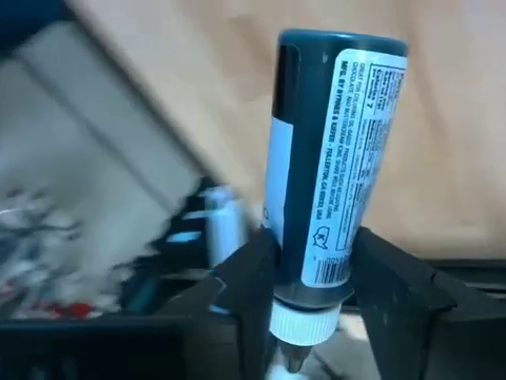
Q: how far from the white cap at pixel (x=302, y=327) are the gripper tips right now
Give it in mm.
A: Around 24 millimetres, I'd say.
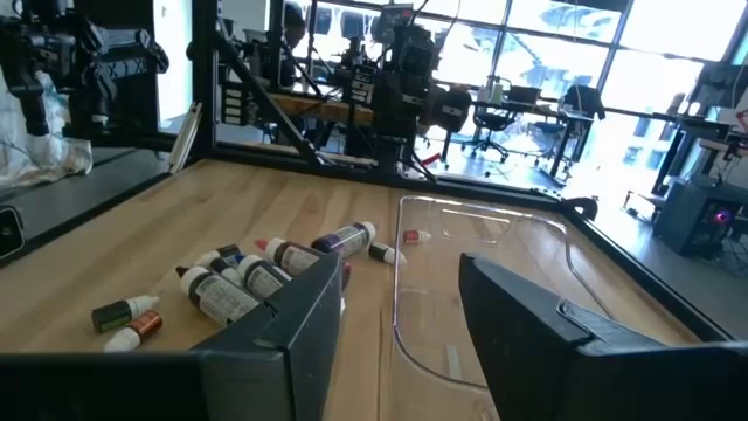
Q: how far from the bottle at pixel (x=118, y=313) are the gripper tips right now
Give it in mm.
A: Around 301 millimetres, I'd say.
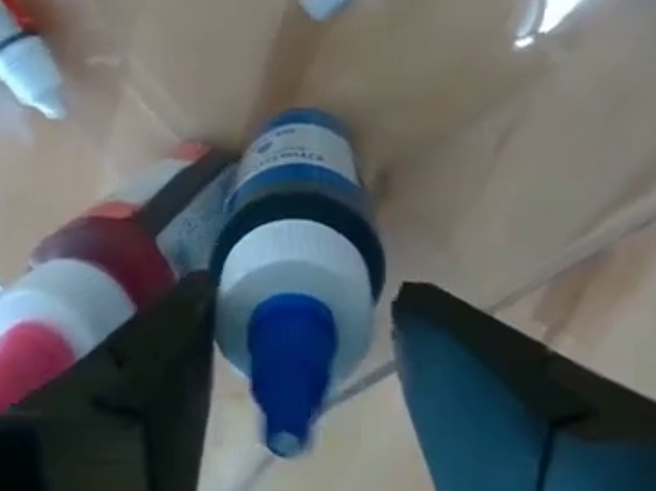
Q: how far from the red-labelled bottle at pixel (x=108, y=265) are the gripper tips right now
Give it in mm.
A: Around 39 millimetres, I'd say.
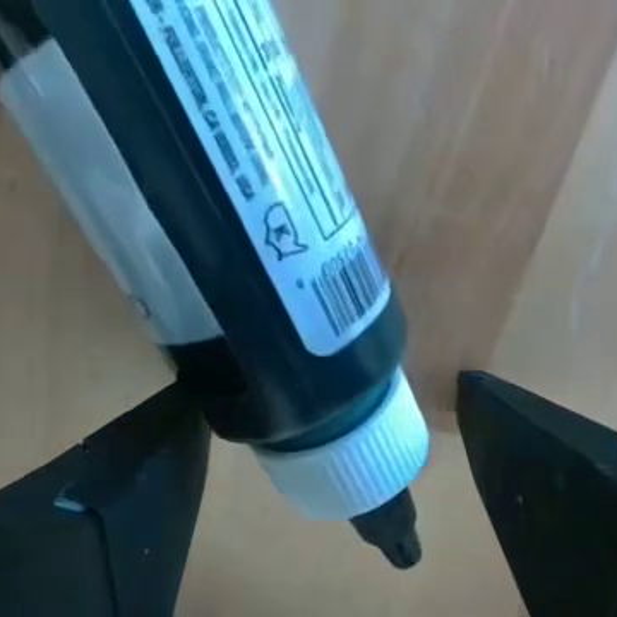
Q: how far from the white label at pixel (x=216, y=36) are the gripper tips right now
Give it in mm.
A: Around 71 millimetres, I'd say.
